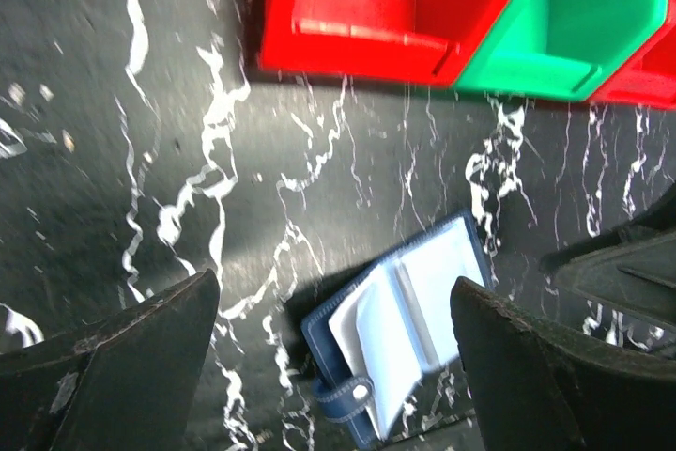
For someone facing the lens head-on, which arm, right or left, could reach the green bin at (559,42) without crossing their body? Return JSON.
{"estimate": "left"}
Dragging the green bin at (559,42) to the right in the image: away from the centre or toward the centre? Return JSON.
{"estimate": "away from the centre"}
